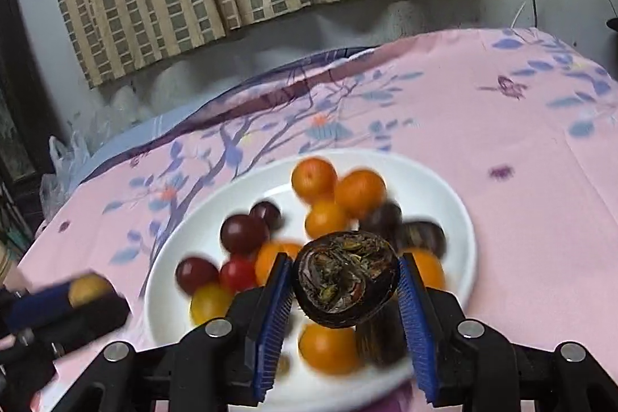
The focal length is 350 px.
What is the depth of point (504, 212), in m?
0.26
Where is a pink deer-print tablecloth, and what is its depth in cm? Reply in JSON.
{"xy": [598, 219], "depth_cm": 22.2}
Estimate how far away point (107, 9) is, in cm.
90.8
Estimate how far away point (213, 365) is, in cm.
6.6
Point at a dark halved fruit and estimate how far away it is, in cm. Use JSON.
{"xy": [346, 285], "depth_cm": 10.9}
